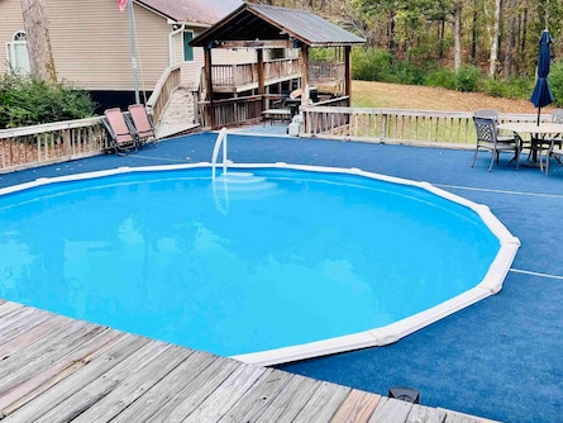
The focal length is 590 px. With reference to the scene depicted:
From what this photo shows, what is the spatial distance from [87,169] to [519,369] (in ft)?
29.5

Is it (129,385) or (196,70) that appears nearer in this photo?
(129,385)

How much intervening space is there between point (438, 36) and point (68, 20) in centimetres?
2070

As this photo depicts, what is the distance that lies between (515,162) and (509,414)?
26.2 feet

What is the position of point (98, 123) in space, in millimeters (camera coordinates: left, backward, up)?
(3914, -12392, 1879)

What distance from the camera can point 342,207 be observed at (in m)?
9.27

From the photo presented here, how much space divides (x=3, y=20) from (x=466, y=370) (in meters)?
19.4

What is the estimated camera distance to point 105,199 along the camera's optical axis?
9775 millimetres

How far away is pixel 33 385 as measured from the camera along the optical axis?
115 inches

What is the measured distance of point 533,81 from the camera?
81.3 feet

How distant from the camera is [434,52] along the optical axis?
3092cm

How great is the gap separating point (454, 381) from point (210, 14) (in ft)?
59.5

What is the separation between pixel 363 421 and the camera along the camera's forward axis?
265cm

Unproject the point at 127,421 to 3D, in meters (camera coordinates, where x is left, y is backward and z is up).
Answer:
(0.68, -2.63, -0.92)

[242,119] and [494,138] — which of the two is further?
[242,119]

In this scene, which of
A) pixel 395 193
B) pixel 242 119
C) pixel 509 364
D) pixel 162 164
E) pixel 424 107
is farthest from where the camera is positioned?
pixel 424 107

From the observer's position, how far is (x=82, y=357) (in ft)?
10.4

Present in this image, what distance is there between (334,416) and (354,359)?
1.56 m

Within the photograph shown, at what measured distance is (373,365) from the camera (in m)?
4.12

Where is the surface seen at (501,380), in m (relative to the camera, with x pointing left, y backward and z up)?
(-1.43, -3.91, -1.09)

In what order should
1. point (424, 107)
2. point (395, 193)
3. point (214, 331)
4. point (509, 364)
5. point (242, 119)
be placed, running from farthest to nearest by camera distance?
point (424, 107) → point (242, 119) → point (395, 193) → point (214, 331) → point (509, 364)

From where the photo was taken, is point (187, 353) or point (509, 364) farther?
point (509, 364)

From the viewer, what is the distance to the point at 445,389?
3803mm
